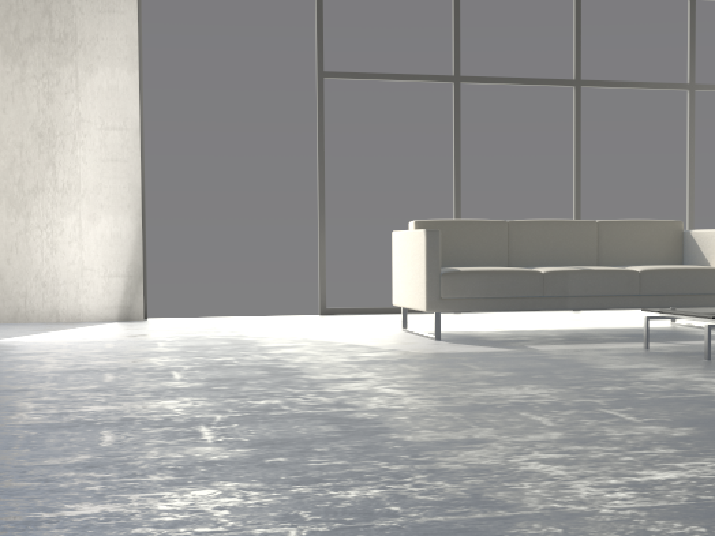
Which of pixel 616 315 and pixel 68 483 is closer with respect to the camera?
pixel 68 483

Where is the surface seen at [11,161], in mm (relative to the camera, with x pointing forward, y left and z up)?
(8277, 2292, 702)

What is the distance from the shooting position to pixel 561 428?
3.25 meters

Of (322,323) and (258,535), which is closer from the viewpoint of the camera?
(258,535)

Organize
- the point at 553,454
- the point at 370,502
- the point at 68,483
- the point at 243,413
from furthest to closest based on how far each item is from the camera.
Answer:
1. the point at 243,413
2. the point at 553,454
3. the point at 68,483
4. the point at 370,502

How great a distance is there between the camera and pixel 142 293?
8.46 meters

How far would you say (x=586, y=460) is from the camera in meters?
2.77

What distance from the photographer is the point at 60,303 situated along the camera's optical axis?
8.35 m

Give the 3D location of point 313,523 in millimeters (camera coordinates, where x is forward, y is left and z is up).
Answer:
(2182, 80, -462)

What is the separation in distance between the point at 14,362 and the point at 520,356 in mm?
2241

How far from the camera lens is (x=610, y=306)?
6600 millimetres

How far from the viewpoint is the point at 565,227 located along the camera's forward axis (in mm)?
7162

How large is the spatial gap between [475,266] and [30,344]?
2.50 m

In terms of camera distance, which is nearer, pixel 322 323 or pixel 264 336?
pixel 264 336

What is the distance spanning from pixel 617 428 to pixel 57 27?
6.10 meters

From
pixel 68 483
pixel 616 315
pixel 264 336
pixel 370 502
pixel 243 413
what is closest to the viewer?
pixel 370 502

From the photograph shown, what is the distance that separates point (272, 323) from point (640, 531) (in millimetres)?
5979

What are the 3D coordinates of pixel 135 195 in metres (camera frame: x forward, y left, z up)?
(8.44, 1.51, 0.49)

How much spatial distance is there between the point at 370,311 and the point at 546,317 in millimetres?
1332

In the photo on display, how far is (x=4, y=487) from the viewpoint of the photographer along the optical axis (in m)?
2.57

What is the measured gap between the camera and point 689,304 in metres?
6.69

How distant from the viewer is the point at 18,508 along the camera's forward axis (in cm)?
236

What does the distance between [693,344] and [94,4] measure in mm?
4714
